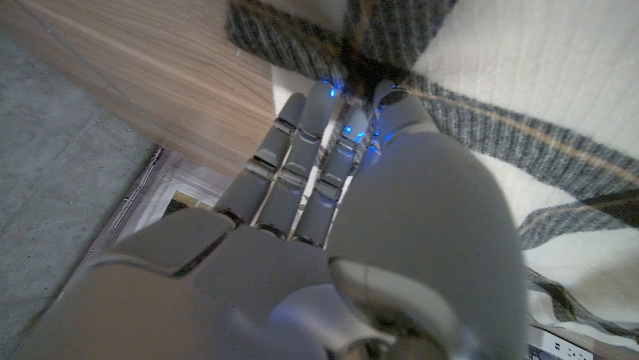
Input: Tell me the distance from the viewpoint to the surface at (156, 23). Use metres. Round it. Digits only.
Output: 0.15
Input: How far from the surface at (169, 175) is the surface at (107, 182)? Use metres. Round it. Digits only.
Output: 0.19
Input: Depth of the surface at (107, 182) from the viewer? Use metres. Round it. Digits only.
Output: 0.67
Input: Could you tell me how far apart the surface at (118, 146) and the surface at (118, 191) really are? Use metres. Round it. Digits only.
Output: 0.26
Input: Depth reading at the surface at (155, 135)? Use metres. Round it. Digits only.
Output: 0.37
Input: Depth check: is the surface at (124, 168) in front of the surface at (118, 146) from the camera's point of view? (yes/no)
Output: No
Input: How far back from the lens is the surface at (169, 175)? Use metres. Round it. Digits only.
Output: 0.67
Input: Measure the surface at (155, 135) to the surface at (156, 23), straight line. Use metres. Round it. Digits only.
Output: 0.28
